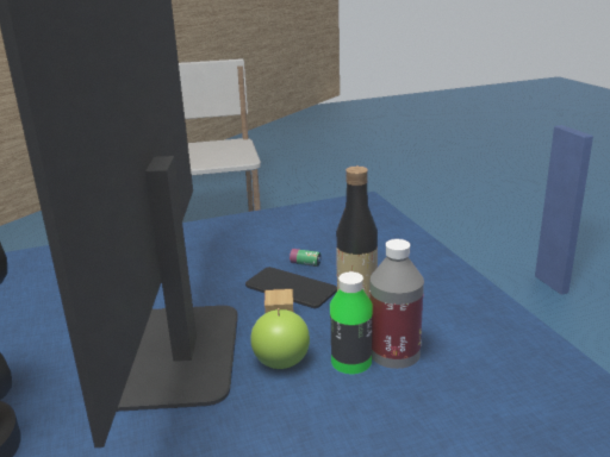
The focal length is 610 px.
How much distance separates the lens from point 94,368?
50.8 cm

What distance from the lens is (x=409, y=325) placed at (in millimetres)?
781

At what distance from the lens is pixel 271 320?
793 millimetres

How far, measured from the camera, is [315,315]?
92.8cm

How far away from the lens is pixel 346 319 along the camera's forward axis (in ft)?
2.514

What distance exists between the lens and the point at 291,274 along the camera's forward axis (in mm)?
1032

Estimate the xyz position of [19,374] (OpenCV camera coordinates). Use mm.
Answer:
(-383, 196, 827)

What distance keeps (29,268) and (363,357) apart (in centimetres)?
65.9

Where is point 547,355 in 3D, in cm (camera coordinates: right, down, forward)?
(32.7, 17.1, 82.0)

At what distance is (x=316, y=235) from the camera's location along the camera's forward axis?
1.188 metres

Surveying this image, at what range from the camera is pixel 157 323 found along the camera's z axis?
90.9 centimetres

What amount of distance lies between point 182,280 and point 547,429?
18.53 inches

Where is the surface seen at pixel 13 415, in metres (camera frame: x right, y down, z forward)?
(-0.332, 0.214, 0.705)

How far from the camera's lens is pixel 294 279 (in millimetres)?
1017

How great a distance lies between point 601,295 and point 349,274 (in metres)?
2.026

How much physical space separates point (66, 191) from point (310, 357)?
1.533 ft
